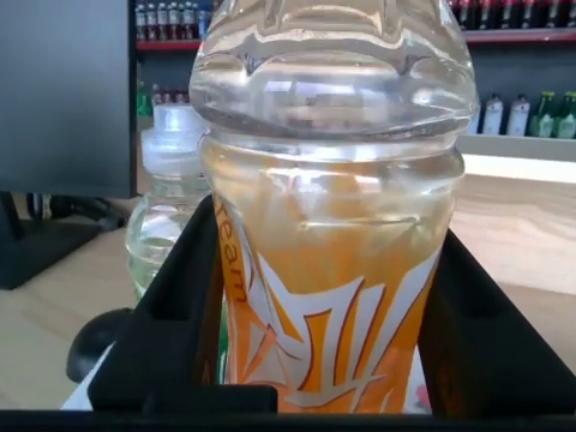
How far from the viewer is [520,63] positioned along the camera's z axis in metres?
1.792

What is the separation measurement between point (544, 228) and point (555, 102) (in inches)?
64.56

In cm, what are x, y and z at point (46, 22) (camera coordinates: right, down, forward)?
(-31.5, -25.2, 50.6)

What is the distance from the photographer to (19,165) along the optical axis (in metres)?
0.552

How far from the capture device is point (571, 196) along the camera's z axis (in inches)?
18.58

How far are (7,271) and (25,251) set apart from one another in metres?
0.060

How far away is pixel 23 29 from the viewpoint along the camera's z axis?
1.688 feet

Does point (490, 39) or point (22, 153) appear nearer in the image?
point (22, 153)

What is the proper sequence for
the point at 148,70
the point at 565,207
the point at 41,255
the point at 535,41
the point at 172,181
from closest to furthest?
the point at 172,181 → the point at 565,207 → the point at 41,255 → the point at 535,41 → the point at 148,70

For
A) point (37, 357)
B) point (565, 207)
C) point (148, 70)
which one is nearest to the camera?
point (37, 357)

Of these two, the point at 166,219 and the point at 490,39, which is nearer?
the point at 166,219

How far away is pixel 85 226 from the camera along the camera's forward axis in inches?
27.14

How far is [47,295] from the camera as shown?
1.663 ft

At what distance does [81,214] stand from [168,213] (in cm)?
61.1

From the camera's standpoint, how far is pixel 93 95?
50.5 cm

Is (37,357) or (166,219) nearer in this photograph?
(166,219)

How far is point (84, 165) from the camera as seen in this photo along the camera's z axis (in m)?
0.522

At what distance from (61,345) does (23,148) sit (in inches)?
11.69

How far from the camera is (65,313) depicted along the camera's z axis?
469 millimetres

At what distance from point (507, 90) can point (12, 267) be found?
6.648ft

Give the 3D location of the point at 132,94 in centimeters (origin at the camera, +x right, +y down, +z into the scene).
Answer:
(-20.1, -15.7, 50.4)

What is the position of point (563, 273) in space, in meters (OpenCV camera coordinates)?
(0.349, 0.073, 0.505)

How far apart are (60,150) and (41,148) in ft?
0.106
